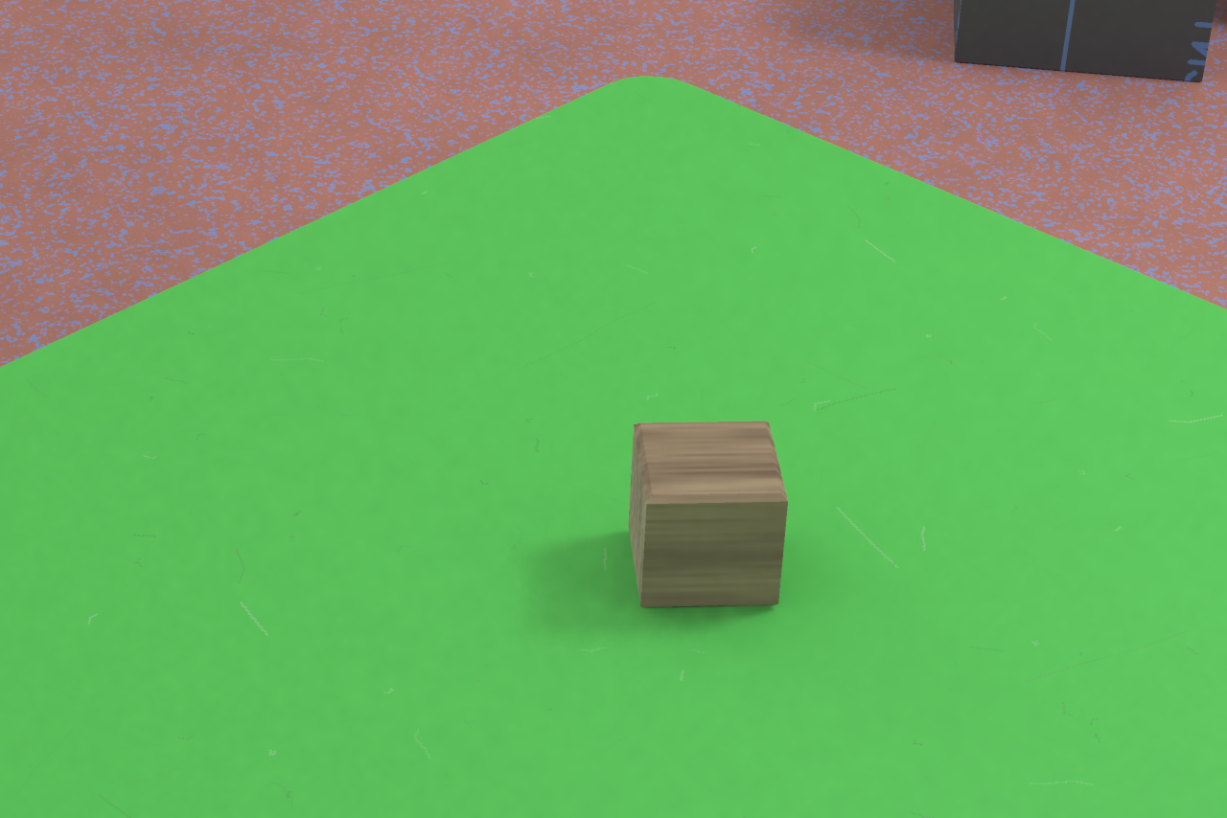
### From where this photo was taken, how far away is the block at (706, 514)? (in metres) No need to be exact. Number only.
0.58

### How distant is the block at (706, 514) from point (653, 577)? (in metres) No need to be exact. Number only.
0.02

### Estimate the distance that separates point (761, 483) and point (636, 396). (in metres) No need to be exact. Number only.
0.09

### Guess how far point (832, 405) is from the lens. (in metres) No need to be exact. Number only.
0.67

